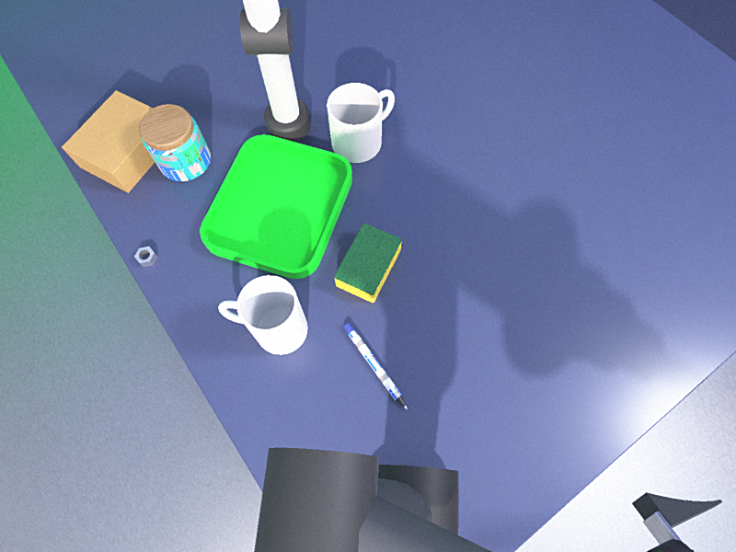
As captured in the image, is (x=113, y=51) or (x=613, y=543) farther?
(x=613, y=543)

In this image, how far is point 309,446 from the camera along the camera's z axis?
66.8 centimetres

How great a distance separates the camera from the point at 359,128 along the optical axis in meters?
0.762

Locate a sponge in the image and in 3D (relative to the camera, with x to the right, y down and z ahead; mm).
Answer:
(368, 262), at (1, -19, 730)

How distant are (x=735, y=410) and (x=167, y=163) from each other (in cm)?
147.8

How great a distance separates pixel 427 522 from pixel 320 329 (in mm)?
399

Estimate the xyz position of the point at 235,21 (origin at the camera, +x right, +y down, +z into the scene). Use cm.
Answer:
(-25.4, -48.6, 96.9)

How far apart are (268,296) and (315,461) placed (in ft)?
1.285

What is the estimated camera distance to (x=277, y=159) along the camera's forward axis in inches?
33.13

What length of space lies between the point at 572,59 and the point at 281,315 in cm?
69.9

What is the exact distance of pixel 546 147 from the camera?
84.9 centimetres

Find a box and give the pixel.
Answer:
[112, 143]

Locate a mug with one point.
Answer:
(357,111)

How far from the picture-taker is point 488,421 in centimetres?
67.8

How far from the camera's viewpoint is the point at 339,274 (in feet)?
2.372

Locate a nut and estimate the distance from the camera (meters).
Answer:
(143, 252), 0.773 meters

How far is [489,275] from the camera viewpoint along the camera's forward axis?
0.760 m

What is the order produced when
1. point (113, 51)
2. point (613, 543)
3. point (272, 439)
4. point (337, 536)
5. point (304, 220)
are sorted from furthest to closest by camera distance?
point (613, 543) → point (113, 51) → point (304, 220) → point (272, 439) → point (337, 536)

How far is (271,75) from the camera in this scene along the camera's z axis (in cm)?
73.7

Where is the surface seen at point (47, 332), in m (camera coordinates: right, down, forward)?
(-0.902, 0.159, 1.427)

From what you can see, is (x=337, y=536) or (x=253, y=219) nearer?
(x=337, y=536)
